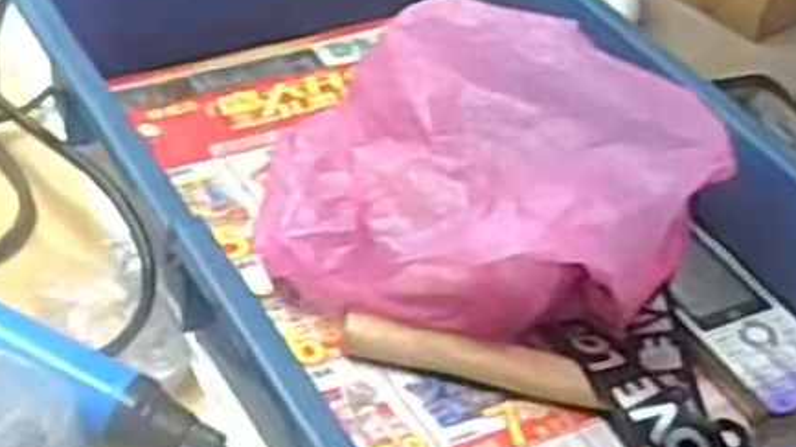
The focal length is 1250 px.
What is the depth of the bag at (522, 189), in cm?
56.2
